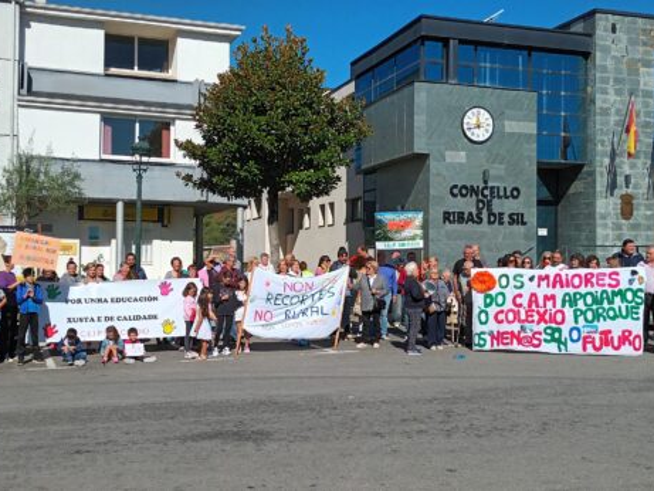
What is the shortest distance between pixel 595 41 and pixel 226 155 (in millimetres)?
15722

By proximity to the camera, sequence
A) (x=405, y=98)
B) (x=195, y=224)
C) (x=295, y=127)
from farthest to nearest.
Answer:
1. (x=195, y=224)
2. (x=405, y=98)
3. (x=295, y=127)

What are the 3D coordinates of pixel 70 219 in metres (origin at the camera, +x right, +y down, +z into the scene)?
(-9.36, -0.96, 28.83)

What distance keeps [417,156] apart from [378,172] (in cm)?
398

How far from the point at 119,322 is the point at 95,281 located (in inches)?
33.8

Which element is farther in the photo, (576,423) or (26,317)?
(26,317)

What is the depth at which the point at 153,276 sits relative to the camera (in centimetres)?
2962

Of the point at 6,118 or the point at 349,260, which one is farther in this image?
the point at 6,118

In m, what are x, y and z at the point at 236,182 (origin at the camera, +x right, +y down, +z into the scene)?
(-2.53, -1.76, 22.04)

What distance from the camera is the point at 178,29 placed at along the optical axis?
2992 cm

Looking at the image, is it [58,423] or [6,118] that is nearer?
[58,423]

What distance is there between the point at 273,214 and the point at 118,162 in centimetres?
811

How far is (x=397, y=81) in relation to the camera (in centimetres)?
2969

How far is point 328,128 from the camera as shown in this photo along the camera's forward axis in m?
22.1

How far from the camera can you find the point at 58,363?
1304cm

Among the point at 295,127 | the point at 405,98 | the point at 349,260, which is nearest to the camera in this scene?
the point at 349,260

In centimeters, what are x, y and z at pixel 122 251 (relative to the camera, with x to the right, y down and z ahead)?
(-753, 23, 2919)

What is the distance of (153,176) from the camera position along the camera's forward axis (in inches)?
1127

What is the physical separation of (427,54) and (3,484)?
24.3 meters

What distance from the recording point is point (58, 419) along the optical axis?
8150 millimetres

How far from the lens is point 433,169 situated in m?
26.5

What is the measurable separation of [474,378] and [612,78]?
2205 cm

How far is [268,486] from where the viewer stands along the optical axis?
571 centimetres
